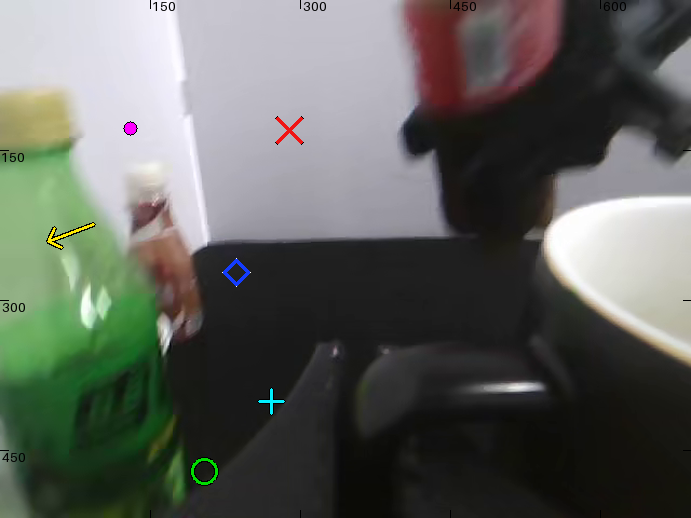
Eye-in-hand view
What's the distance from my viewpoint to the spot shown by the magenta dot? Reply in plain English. The depth of the spot shown by the magenta dot is 0.563 meters.
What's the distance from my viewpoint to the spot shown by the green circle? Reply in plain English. The distance between the lens and the spot shown by the green circle is 0.347 meters.
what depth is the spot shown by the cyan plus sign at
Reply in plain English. The distance from the camera to the spot shown by the cyan plus sign is 0.411 meters.
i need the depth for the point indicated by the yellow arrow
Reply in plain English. The depth of the point indicated by the yellow arrow is 0.170 meters.
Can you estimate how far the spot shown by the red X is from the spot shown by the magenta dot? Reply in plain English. As the crow flies, the spot shown by the magenta dot to the spot shown by the red X is 0.195 meters.
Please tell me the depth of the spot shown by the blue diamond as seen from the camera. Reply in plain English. The distance from the camera to the spot shown by the blue diamond comes out to 0.657 meters.
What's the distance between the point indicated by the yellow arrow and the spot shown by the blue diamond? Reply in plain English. The estimated distance from the spot shown by the blue diamond to the point indicated by the yellow arrow is 0.490 meters.
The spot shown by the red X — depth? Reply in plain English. From the viewpoint of this photo, the spot shown by the red X is 0.678 meters away.
